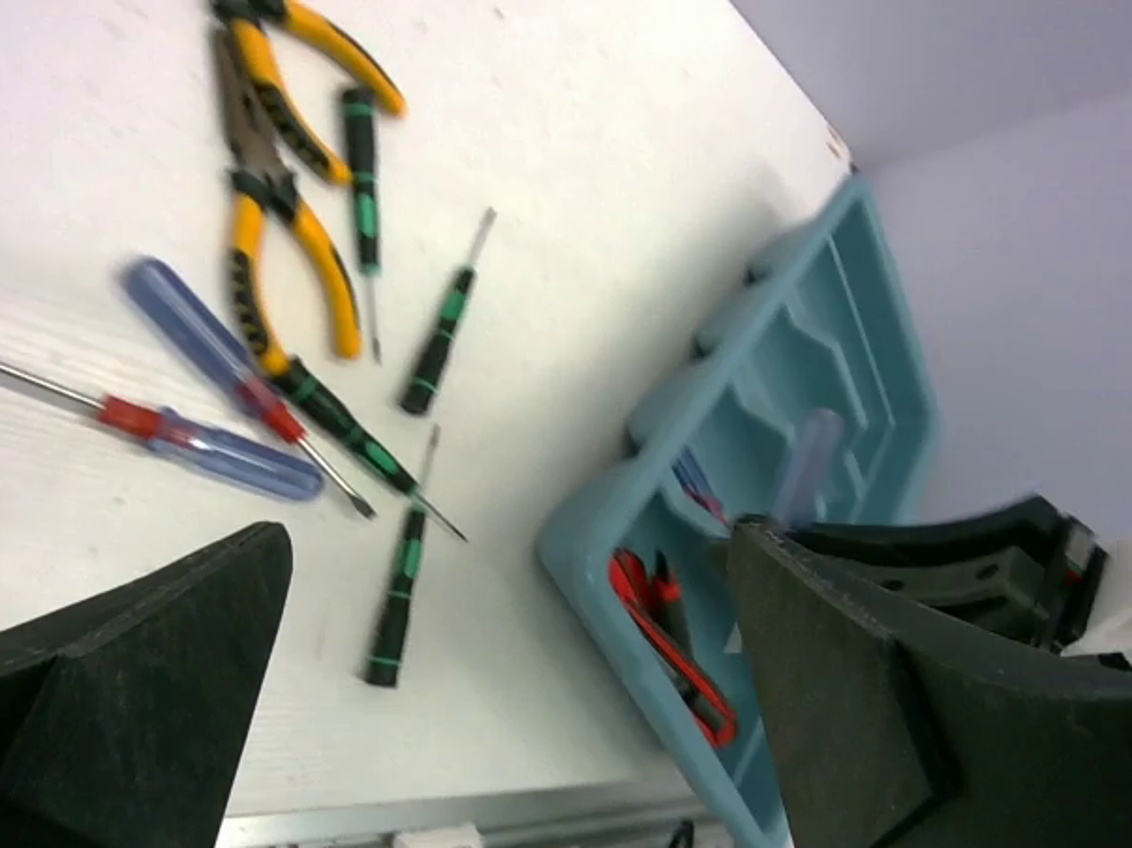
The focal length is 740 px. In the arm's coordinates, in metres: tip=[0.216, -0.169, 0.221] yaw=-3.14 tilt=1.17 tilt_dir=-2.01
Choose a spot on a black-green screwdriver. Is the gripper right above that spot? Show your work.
Black-green screwdriver: pixel (432, 361)
Spot straight below the gripper: (148, 538)
Offset right in the picture ≈ 0.140 m
Offset up in the picture ≈ 0.098 m
Picture right, in the arm's axes = (cos(yaw), sin(yaw)) = (cos(-3.14), sin(-3.14)) = (-1.000, -0.002)
Picture up, in the arm's axes = (-sin(yaw), cos(yaw)) = (0.002, -1.000)
Move = offset right · picture right + offset up · picture up = 0.140 · (-1.000, -0.002) + 0.098 · (0.002, -1.000) = (-0.140, -0.098) m
Goal = tip + move = (0.216, -0.169) + (-0.140, -0.098) = (0.076, -0.267) m
Length of the move = √((-0.140)² + (-0.098)²) = 0.171 m
Lined up (within 0.02 m)? 0.171 ≥ 0.02, so no
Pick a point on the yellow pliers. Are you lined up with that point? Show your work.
Yellow pliers: pixel (258, 55)
Spot straight below the gripper: (148, 538)
Offset right in the picture ≈ 0.032 m
Offset up in the picture ≈ 0.229 m
Picture right, in the arm's axes = (cos(yaw), sin(yaw)) = (cos(-3.14), sin(-3.14)) = (-1.000, -0.002)
Picture up, in the arm's axes = (-sin(yaw), cos(yaw)) = (0.002, -1.000)
Move = offset right · picture right + offset up · picture up = 0.032 · (-1.000, -0.002) + 0.229 · (0.002, -1.000) = (-0.032, -0.229) m
Goal = tip + move = (0.216, -0.169) + (-0.032, -0.229) = (0.184, -0.398) m
Length of the move = √((-0.032)² + (-0.229)²) = 0.231 m
Lined up (within 0.02 m)? 0.231 ≥ 0.02, so no
